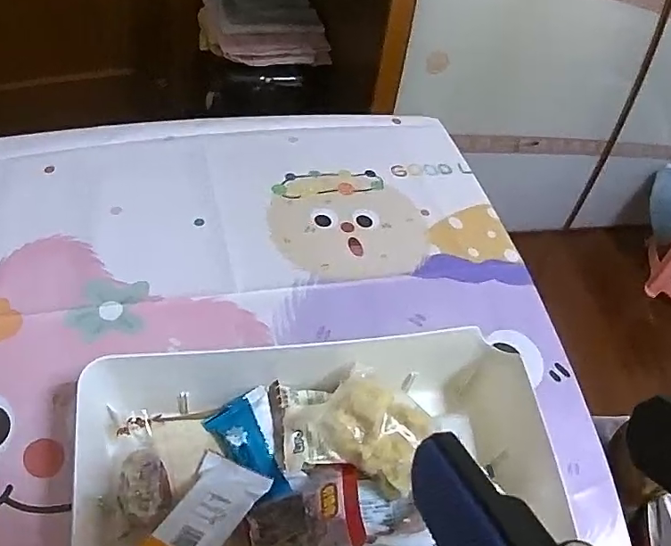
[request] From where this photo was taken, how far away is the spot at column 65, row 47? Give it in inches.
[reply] 55.6 inches
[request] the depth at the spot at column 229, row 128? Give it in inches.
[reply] 25.6 inches
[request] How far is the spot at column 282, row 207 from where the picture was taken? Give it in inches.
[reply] 22.7 inches
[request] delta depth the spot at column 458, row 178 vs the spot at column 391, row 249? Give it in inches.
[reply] 3.9 inches
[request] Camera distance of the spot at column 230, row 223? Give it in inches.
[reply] 21.6 inches
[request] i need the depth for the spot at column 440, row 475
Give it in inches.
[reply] 4.1 inches
